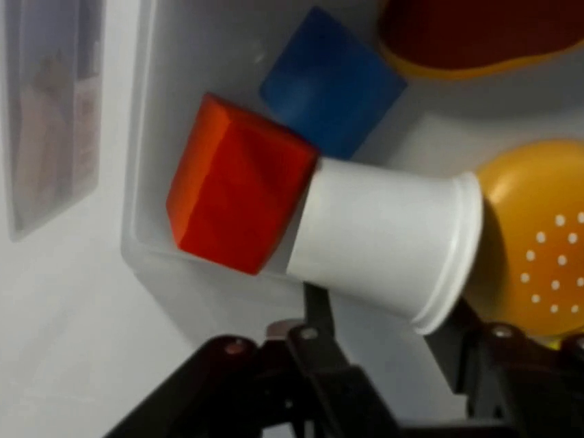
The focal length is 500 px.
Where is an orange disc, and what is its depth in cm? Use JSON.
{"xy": [567, 237], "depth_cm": 15.6}
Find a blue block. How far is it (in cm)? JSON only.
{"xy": [330, 89], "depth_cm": 13.8}
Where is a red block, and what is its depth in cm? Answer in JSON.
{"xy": [245, 170], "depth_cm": 12.9}
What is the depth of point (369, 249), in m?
0.134
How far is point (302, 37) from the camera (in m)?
0.137
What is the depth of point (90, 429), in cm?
21.8
